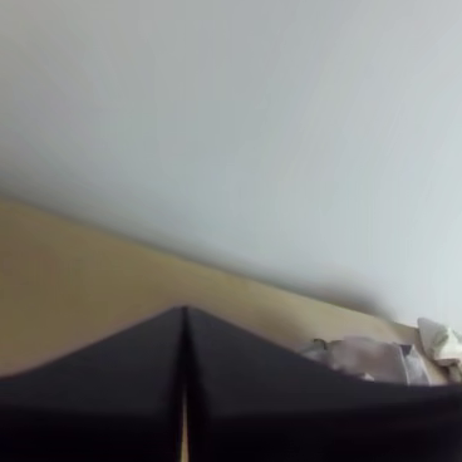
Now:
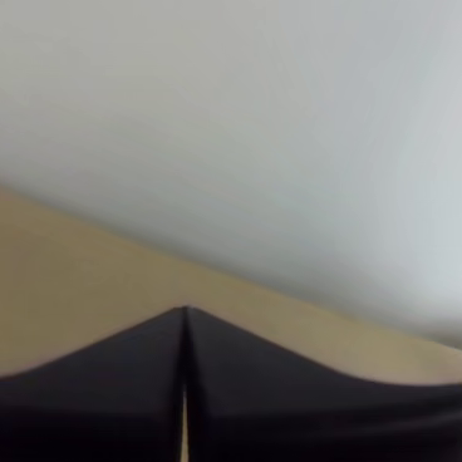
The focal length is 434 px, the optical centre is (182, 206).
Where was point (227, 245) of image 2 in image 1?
[109, 200]
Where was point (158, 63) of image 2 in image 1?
[37, 5]
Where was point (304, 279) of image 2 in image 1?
[192, 236]
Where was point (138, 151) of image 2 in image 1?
[13, 100]
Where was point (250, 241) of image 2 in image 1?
[133, 196]
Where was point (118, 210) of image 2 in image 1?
out of view
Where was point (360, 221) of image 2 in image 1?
[253, 178]
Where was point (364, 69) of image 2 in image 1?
[265, 18]
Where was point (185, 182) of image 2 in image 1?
[63, 133]
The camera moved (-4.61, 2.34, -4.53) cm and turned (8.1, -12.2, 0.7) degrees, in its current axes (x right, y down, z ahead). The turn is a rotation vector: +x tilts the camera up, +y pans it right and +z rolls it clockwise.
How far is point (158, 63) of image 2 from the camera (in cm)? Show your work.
Same point in image 1: (37, 5)
Lens distortion: too large to triangulate
Depth by eye ≈ 63.5 cm
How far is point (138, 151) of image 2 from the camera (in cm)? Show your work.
Same point in image 1: (13, 100)
Lens distortion: too large to triangulate
Depth by eye ≈ 68.9 cm
